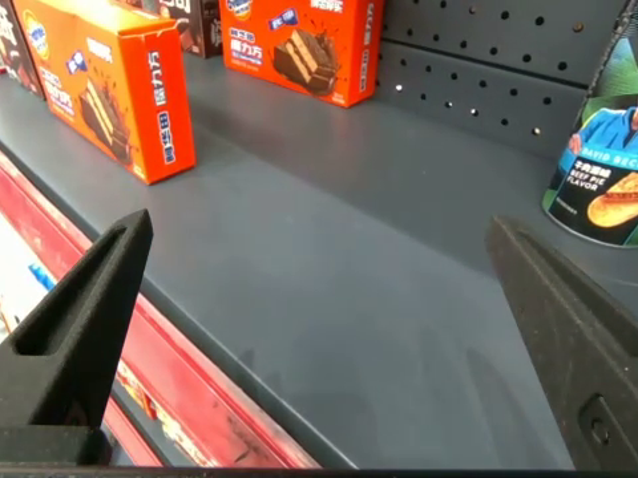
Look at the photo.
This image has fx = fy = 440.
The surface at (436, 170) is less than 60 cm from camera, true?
yep
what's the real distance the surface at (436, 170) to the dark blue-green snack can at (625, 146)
11 cm
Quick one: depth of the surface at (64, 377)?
7 cm
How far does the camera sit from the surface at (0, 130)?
34 cm
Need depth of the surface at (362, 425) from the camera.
16 cm
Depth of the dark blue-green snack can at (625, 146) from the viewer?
23 cm
